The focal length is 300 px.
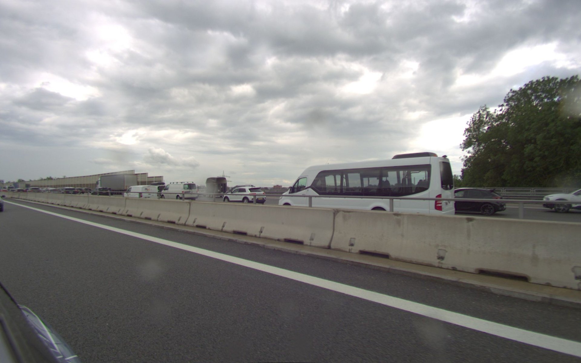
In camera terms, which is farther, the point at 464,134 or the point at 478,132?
the point at 464,134

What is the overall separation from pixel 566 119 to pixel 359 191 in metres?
34.6

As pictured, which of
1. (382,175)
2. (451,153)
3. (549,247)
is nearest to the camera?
(549,247)

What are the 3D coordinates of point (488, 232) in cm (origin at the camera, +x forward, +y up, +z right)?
(458, -77, 307)

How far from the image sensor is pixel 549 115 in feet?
113

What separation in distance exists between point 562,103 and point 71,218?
54866 mm

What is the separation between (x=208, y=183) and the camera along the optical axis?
4069 centimetres

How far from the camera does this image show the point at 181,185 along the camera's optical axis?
102 feet

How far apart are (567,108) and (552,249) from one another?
41765 millimetres

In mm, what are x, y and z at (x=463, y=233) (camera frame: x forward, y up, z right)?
(4810, -831, 2833)

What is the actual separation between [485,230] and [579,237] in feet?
3.40

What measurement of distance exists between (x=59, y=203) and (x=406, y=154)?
25050mm

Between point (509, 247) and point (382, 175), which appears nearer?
point (509, 247)

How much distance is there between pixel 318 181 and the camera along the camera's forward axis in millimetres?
14320

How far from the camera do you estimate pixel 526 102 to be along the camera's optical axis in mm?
43337

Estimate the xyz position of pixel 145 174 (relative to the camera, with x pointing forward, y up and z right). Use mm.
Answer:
(75885, 1529, -35246)

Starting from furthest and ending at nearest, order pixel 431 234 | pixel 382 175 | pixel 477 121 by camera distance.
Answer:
pixel 477 121 → pixel 382 175 → pixel 431 234

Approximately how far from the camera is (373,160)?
41.2 ft

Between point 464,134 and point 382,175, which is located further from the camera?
point 464,134

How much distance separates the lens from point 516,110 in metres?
46.0

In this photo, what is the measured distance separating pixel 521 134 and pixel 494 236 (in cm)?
4507

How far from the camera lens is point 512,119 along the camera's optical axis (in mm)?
40525

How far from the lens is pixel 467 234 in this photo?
15.7ft
